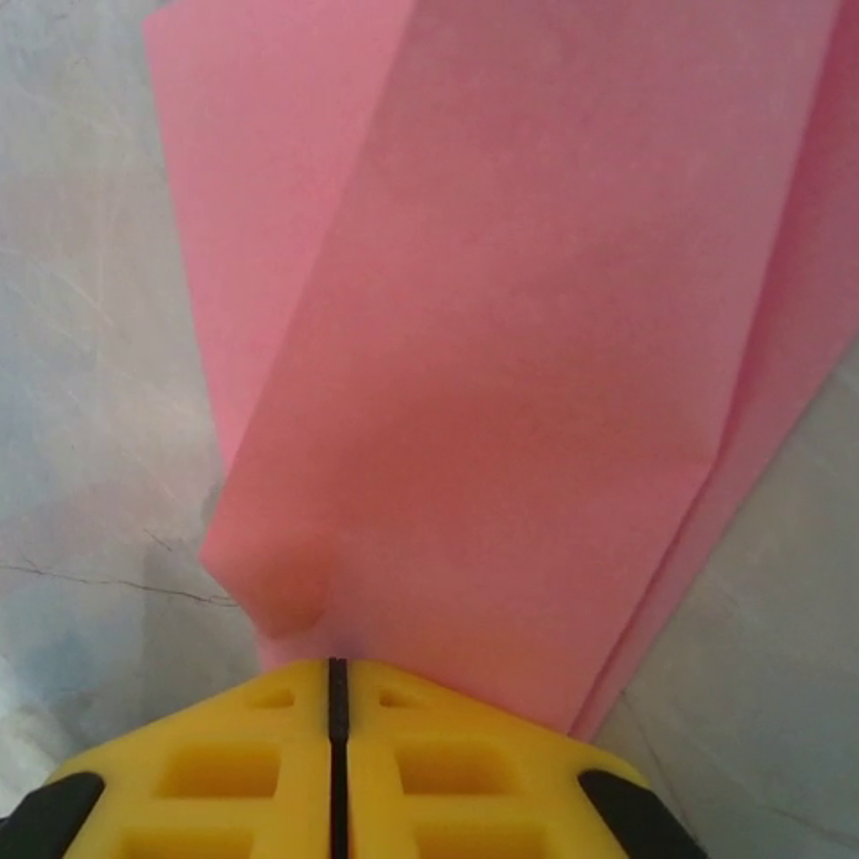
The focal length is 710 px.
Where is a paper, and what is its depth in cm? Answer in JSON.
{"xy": [518, 358], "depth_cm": 6.7}
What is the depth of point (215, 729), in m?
0.071
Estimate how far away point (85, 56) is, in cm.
8.9
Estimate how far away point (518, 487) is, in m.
0.071
